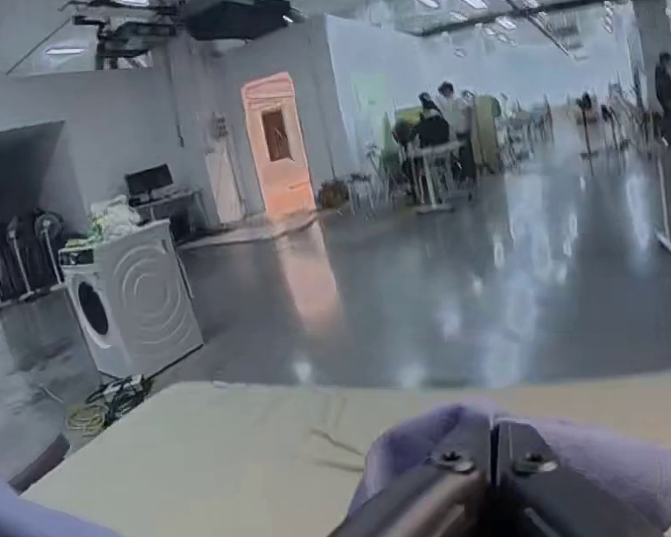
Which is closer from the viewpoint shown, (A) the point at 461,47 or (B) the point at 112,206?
(B) the point at 112,206

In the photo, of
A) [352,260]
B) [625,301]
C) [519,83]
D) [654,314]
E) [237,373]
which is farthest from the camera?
[519,83]

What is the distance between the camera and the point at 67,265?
290.1 cm

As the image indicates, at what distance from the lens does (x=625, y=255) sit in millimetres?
2897

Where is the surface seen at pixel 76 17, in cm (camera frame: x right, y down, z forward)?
(-401.6, -336.1, 610.0)

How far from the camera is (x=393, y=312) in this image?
3.084m

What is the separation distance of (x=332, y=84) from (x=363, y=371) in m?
5.586

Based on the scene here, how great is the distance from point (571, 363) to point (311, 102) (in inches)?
247.43

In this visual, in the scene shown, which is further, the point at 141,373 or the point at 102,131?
the point at 102,131

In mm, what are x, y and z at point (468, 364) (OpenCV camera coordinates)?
(594, 450, 2193)

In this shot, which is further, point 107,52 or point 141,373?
point 107,52

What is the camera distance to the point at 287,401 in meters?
1.313

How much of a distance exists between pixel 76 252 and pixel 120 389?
823 mm

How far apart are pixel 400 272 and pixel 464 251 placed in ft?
1.970

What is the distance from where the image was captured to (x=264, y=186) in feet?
26.659

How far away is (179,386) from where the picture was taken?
1.589m

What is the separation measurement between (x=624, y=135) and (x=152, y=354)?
6085 mm

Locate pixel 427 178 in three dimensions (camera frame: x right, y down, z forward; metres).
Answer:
(1.107, -1.100, 5.888)

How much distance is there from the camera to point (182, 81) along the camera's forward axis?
7.638 m

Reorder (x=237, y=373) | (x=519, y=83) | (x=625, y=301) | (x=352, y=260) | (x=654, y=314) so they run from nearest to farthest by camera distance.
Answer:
(x=654, y=314) < (x=625, y=301) < (x=237, y=373) < (x=352, y=260) < (x=519, y=83)

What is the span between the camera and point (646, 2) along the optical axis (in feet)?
16.728

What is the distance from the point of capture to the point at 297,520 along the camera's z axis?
856mm

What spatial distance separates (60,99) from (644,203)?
7.714 meters
